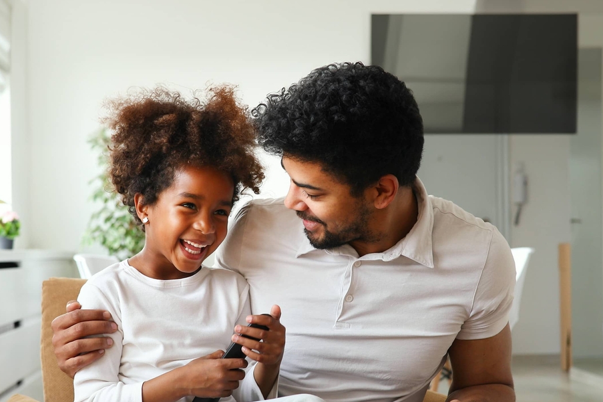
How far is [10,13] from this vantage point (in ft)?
13.3

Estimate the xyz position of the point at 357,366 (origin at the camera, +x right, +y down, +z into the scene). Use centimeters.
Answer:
(12, 36, 140)

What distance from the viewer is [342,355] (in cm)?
140

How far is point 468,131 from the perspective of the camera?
424 centimetres

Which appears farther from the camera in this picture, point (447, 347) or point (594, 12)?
point (594, 12)

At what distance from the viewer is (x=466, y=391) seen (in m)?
1.39

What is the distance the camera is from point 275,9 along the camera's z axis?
14.5 ft

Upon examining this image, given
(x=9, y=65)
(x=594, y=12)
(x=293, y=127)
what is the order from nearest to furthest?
(x=293, y=127) < (x=9, y=65) < (x=594, y=12)

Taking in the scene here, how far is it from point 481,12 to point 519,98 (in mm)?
927

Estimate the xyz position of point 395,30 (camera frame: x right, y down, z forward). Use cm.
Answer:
(62, -112, 423)

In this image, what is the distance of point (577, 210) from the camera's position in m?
4.33

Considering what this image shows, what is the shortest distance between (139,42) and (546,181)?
10.2 ft

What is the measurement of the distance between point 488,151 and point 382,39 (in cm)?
101

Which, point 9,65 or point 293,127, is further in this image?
point 9,65

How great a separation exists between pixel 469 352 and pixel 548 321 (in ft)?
12.1

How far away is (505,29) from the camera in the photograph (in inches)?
168

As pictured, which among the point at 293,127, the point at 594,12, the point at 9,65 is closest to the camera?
the point at 293,127

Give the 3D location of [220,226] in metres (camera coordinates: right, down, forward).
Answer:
(-0.18, 0.05, 1.38)

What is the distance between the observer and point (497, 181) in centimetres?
431

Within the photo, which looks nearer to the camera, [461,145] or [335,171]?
[335,171]

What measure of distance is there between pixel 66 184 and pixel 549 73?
332 cm

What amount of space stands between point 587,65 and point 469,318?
11.4 ft

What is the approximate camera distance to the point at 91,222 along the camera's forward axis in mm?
4211
